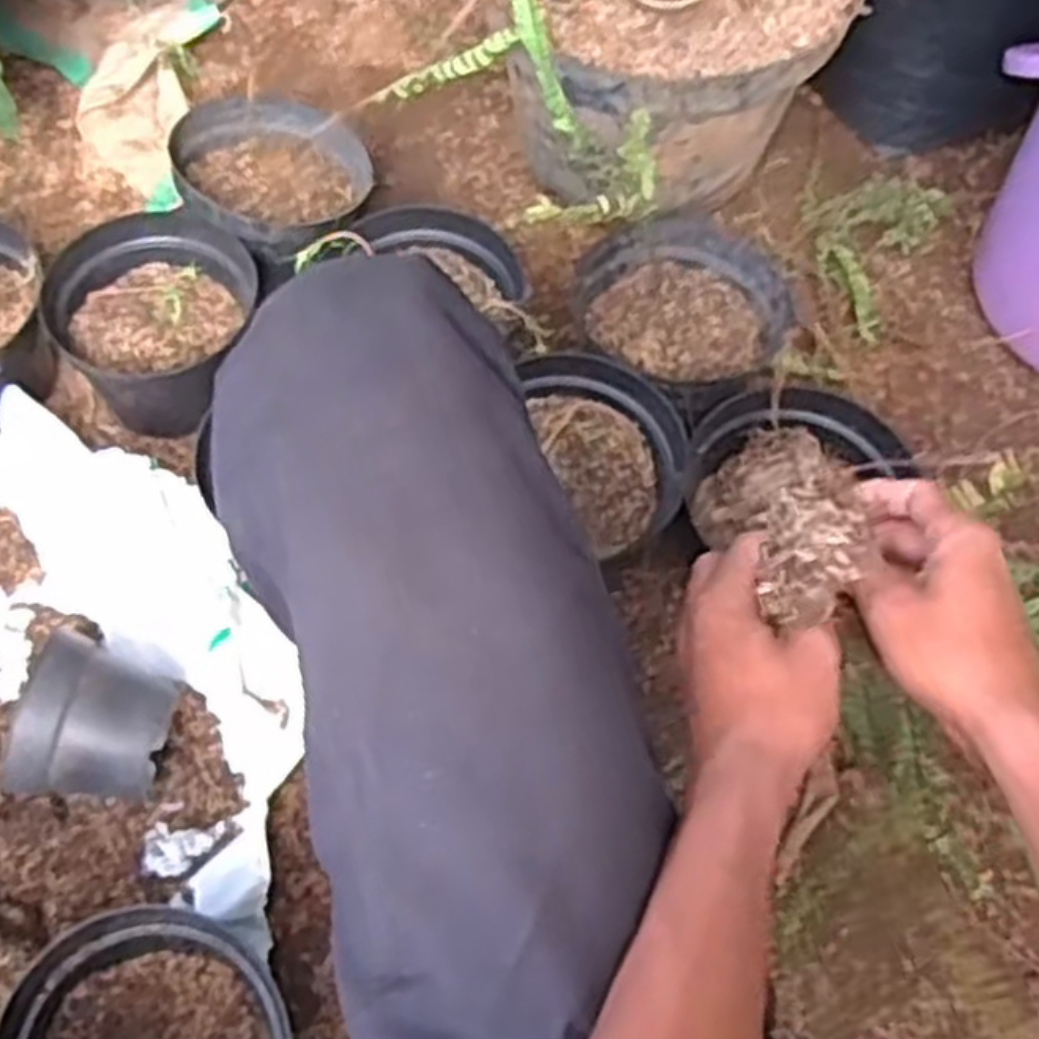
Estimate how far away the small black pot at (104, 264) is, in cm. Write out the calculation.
Edges: (152, 213), (152, 438)
Actual span ≈ 19.6 cm
Span in the image = 438 - 213 = 225 px
Focal length ≈ 1140 px
Depth = focal length · actual span / span in the image = 1140 · 19.6 / 225 = 99.3 cm
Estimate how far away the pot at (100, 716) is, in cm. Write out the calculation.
Edges: (68, 630), (16, 797)
Actual span ≈ 12.6 cm
Span in the image = √((68 - 16)² + (797 - 630)²) = 175 px
Depth = focal length · actual span / span in the image = 1140 · 12.6 / 175 = 82.1 cm
